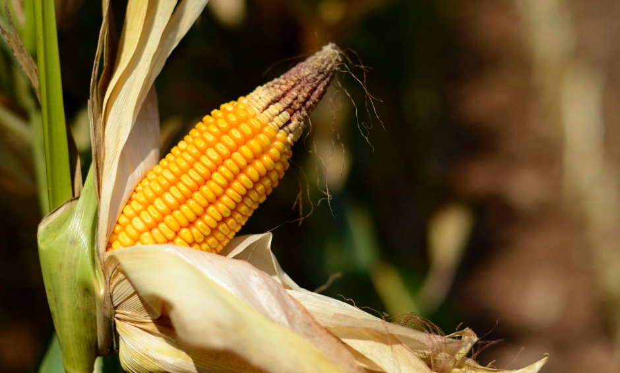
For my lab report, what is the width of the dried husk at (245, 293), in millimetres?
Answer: About 59 mm.
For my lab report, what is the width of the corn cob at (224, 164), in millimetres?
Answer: About 47 mm.
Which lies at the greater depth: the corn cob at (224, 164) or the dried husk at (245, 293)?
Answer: Looks like the corn cob.
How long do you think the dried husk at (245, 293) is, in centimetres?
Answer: around 18.4 cm
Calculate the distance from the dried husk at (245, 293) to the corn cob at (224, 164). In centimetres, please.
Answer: Approximately 6.1 cm.
